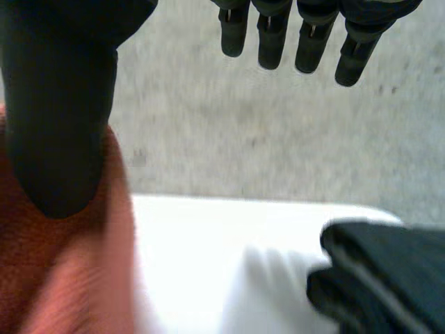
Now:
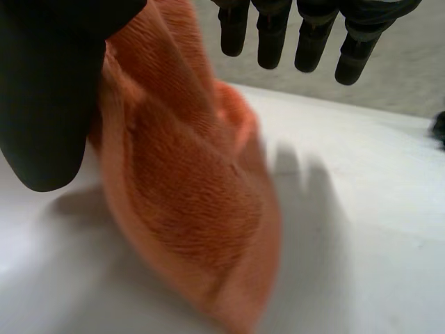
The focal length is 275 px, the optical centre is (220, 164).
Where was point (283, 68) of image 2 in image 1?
[159, 168]
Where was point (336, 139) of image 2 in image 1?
[207, 287]
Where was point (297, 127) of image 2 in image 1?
[151, 275]
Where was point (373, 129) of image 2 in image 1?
[269, 245]
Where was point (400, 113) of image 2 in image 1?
[311, 203]
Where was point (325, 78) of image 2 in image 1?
[213, 174]
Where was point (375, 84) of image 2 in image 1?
[272, 174]
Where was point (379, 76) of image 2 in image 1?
[274, 164]
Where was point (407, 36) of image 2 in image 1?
[293, 118]
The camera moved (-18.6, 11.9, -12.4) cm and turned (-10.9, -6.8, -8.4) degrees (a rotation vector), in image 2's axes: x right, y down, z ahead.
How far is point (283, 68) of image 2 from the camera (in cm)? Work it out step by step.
Same point in image 1: (159, 168)
Lens distortion: small
Corrected for the turn = (159, 168) rotated by (10.9, 6.8, 8.4) degrees = (196, 109)
Parallax in x = 196 - 283 = -87 px
Pixels from centre = 196 - 220 = -24 px
Depth = (focal length * move right - pixels from centre * move ahead) / parallax = (275 * (-18.6) - (-24) * (-12.4)) / (-87) = (-5115 - 297.6) / (-87) = -5412.6 / (-87) = 62.2 cm
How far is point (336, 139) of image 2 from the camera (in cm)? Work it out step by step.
Same point in image 1: (207, 287)
Lens distortion: small
Corrected for the turn = (207, 287) rotated by (10.9, 6.8, 8.4) degrees = (226, 228)
Parallax in x = 226 - 336 = -110 px
Pixels from centre = 226 - 220 = 6 px
Depth = (focal length * move right - pixels from centre * move ahead) / parallax = (275 * (-18.6) - 6 * (-12.4)) / (-110) = (-5115 - (-74.4)) / (-110) = -5040.6 / (-110) = 45.8 cm
